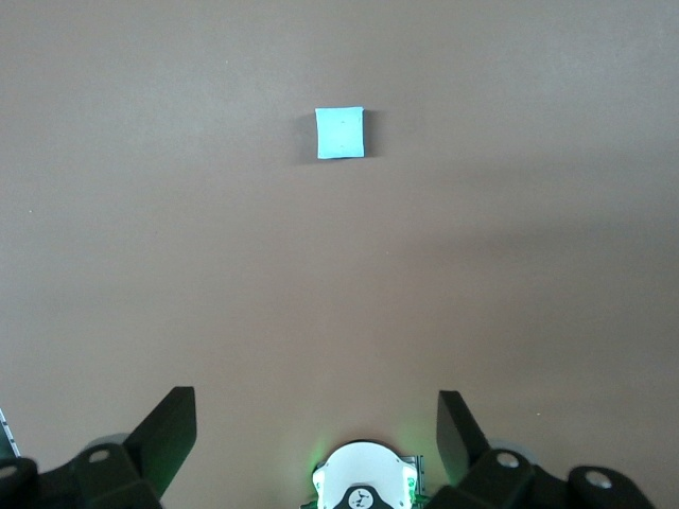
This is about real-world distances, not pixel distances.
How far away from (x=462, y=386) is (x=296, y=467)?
0.332m

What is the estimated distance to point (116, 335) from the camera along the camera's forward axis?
679 mm

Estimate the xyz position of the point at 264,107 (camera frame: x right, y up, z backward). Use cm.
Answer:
(-10.8, 20.9, -56.5)

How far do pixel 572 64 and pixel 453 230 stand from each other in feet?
0.864

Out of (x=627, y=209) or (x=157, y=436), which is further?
(x=627, y=209)

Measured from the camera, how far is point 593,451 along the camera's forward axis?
27.66 inches

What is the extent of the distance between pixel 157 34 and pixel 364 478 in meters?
0.726

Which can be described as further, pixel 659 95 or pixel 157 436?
pixel 659 95

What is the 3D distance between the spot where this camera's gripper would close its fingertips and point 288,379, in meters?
0.548

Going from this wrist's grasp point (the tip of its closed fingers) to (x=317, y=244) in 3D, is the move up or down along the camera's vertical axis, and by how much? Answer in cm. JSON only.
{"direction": "up", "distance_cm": 8.4}

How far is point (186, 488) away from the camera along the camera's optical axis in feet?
2.513

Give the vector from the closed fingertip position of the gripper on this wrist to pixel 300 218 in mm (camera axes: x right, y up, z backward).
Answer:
(-52, 121, -444)

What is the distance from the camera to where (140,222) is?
62.0 cm

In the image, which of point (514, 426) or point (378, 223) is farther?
point (514, 426)

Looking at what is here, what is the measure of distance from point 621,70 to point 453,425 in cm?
60.1

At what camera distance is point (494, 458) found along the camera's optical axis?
105 mm

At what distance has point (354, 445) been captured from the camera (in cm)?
71.8

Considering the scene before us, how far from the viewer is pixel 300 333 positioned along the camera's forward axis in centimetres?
66.2

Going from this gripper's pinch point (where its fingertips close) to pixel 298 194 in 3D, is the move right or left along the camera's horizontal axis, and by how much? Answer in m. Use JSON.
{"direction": "left", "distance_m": 0.054}

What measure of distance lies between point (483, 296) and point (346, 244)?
225 millimetres

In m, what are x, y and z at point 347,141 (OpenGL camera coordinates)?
(0.006, 0.148, -0.518)

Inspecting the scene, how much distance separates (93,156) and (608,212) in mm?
749

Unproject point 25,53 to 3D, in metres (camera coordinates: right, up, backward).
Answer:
(-0.433, 0.281, -0.559)

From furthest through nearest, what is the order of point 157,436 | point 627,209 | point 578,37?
point 627,209
point 578,37
point 157,436

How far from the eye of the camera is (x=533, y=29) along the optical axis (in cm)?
52.2

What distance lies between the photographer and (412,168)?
0.580 metres

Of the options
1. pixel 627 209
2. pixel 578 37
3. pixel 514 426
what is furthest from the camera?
pixel 514 426
